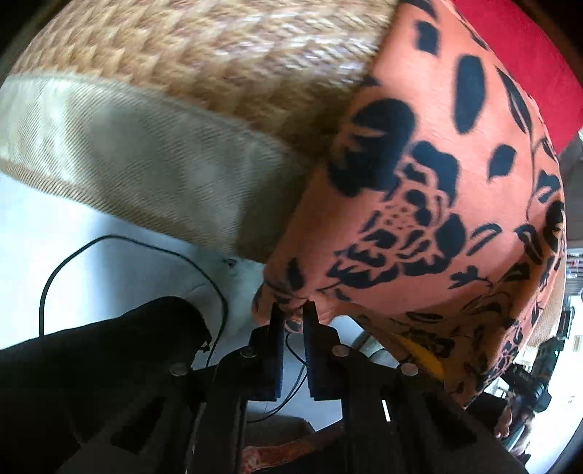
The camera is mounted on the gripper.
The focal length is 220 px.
### What depth would a depth sensor at the camera report for the orange floral garment located at x=418, y=204 (centimeters)? Tell me briefly.
Close to 8cm.

